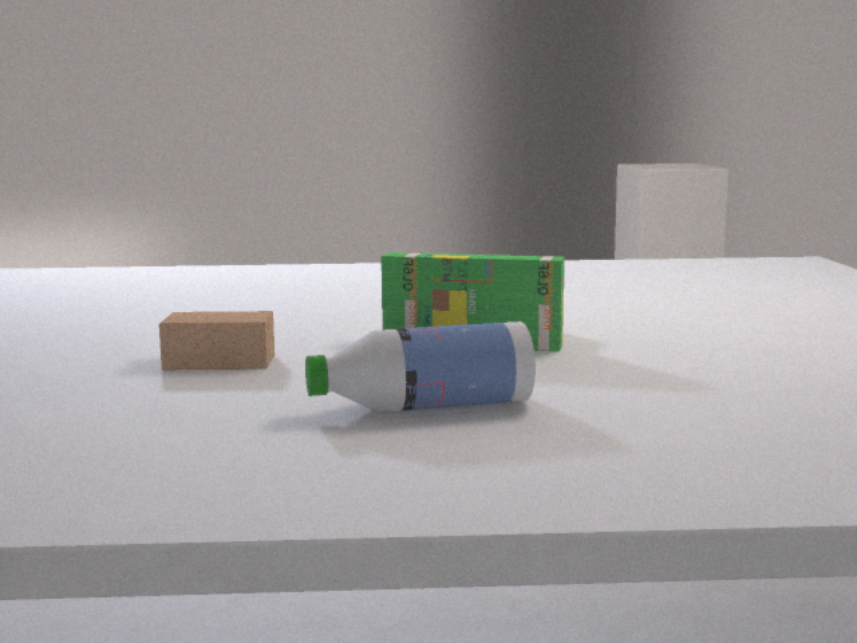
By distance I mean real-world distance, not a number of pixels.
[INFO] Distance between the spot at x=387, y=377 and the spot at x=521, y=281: 258 millimeters
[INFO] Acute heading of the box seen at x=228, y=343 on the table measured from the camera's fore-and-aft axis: 90 deg
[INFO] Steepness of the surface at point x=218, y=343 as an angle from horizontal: 90 deg
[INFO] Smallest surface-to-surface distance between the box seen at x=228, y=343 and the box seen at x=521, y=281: 109 millimeters
